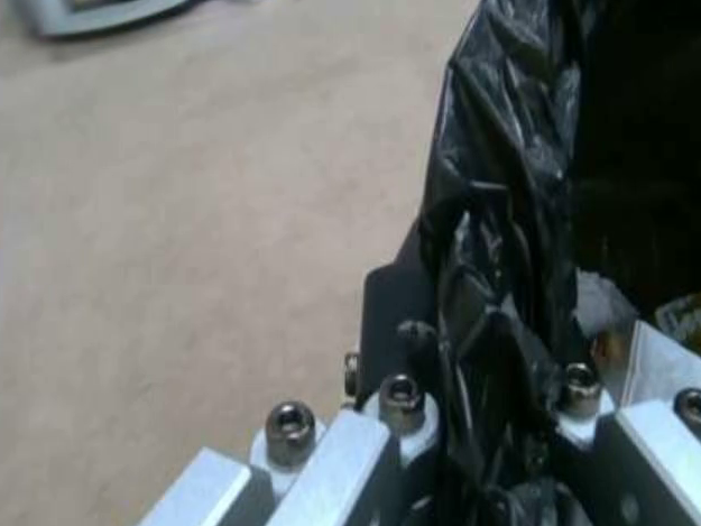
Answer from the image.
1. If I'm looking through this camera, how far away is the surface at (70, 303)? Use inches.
approx. 28.8 in
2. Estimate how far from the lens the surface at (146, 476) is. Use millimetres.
approx. 558 mm
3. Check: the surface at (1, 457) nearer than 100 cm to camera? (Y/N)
Y
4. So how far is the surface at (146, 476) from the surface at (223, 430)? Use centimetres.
approx. 8.1 cm
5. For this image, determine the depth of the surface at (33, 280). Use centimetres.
approx. 77.1 cm
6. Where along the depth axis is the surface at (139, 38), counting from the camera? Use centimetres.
approx. 121.2 cm
